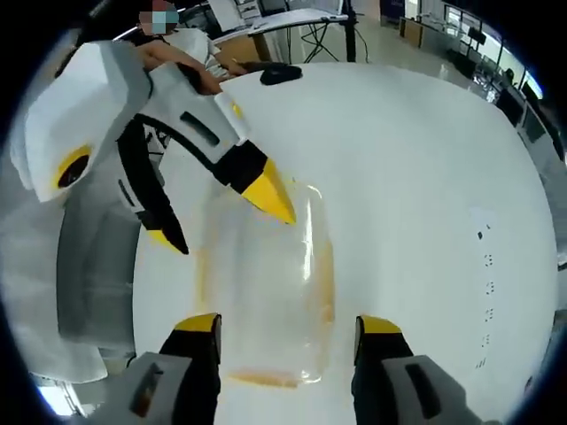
How far are the container seen at (267, 283) and the surface at (344, 137) from each other, in inches? A rough figure will do. 9
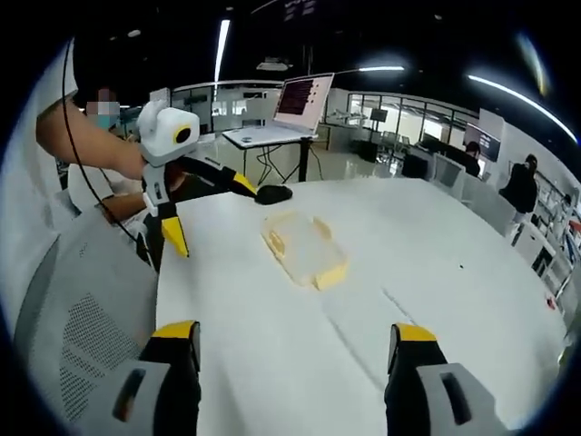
How far are the open laptop seen at (304, 100) and the surface at (321, 150) from each other, in inches? A rough figure will do. 163
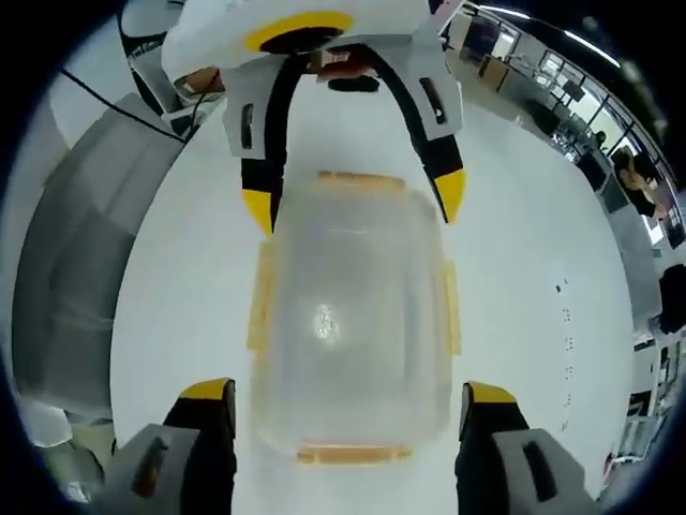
How far are the surface at (360, 369) and the side latches seen at (259, 306) from each other, in inches? A rough figure will do. 4
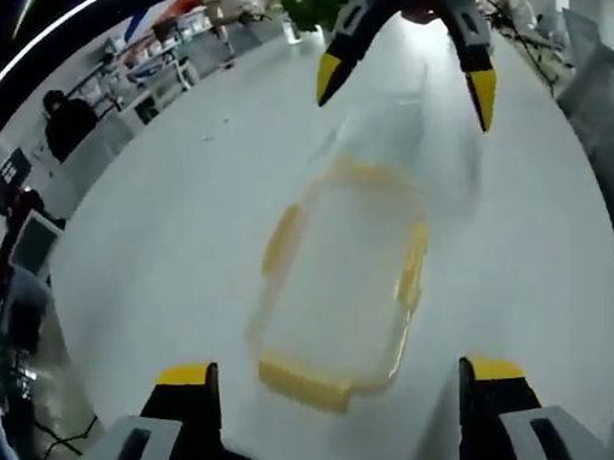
How far are the white table seen at (165, 256) and the surface at (237, 416) from each other, in inches? A rough figure will do. 8
